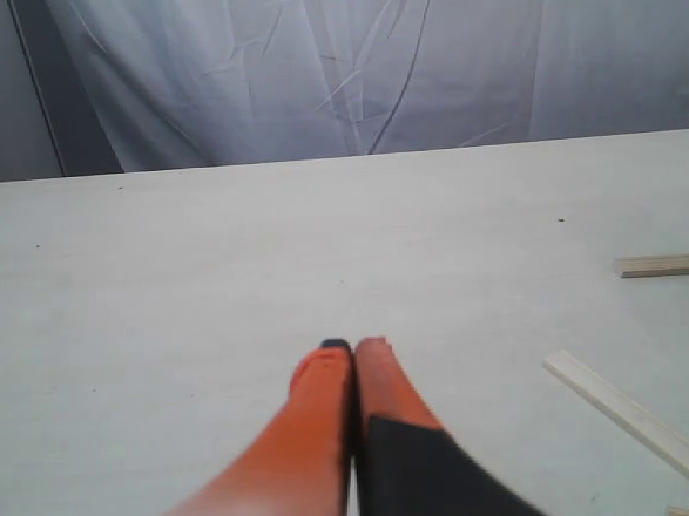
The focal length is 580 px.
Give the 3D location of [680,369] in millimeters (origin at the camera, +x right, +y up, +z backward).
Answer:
(217, -72, -380)

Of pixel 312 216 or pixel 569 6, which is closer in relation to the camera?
pixel 312 216

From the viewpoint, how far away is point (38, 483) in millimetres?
332

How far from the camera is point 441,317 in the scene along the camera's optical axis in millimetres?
435

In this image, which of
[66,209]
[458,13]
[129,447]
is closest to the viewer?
[129,447]

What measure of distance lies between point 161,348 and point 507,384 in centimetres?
23.9

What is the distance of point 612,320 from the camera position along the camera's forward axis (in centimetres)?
42.4

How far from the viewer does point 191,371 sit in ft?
1.31

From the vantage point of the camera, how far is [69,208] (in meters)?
0.61

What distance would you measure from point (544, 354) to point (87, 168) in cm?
83.9

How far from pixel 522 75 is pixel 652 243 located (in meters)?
0.37

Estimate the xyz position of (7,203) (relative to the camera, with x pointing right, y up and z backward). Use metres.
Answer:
(-0.357, 0.058, -0.619)

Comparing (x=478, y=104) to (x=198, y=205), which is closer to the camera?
(x=198, y=205)

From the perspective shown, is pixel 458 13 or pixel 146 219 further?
pixel 458 13

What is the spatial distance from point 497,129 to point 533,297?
449 mm

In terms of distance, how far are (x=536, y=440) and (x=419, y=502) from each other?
0.30 meters

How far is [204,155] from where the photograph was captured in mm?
894

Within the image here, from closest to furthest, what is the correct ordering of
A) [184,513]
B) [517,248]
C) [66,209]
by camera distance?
1. [184,513]
2. [517,248]
3. [66,209]

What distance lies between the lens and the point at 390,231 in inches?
21.28

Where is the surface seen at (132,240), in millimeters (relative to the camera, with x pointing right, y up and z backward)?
(-199, 16, -544)

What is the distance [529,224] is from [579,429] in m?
0.24

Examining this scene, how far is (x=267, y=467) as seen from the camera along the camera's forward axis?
7.3 cm

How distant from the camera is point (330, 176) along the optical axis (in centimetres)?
64.8
